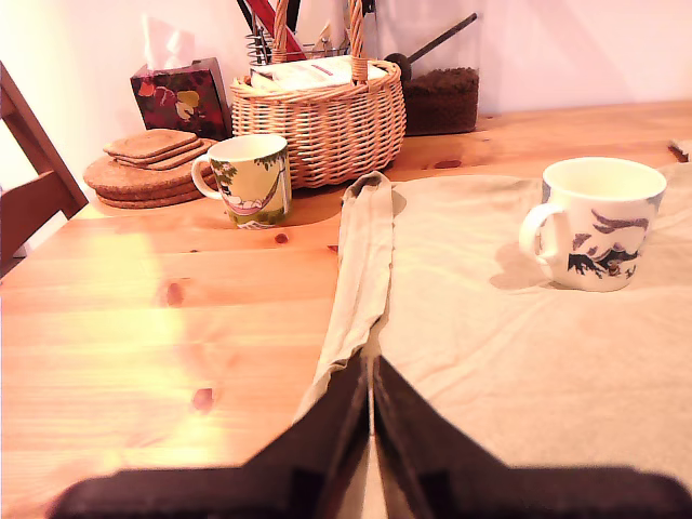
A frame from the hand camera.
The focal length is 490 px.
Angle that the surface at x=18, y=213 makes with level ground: 85 degrees
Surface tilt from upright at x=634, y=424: 62 degrees
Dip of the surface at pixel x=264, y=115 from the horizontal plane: 80 degrees
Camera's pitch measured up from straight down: 59 degrees
